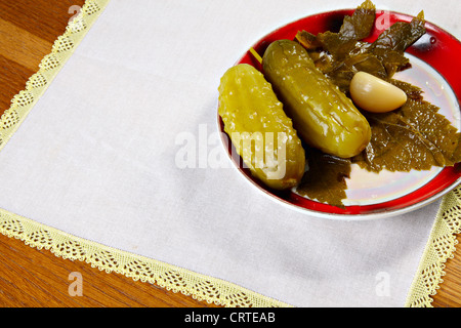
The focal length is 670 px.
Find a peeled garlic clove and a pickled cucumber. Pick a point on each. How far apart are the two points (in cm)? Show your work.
Peeled garlic clove: at (375, 93), depth ≈ 38.2 cm
Pickled cucumber: at (260, 128), depth ≈ 36.1 cm
Offset across the image ≈ 7.0 cm
Depth offset = 38.2 - 36.1 = 2.1 cm
Straight-line distance = sqrt(offset across the image^2 + depth offset^2) = sqrt(7.0^2 + 2.1^2) = 7.3 cm
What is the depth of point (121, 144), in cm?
42.6
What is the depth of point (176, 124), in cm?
43.0
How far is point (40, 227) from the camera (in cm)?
40.0
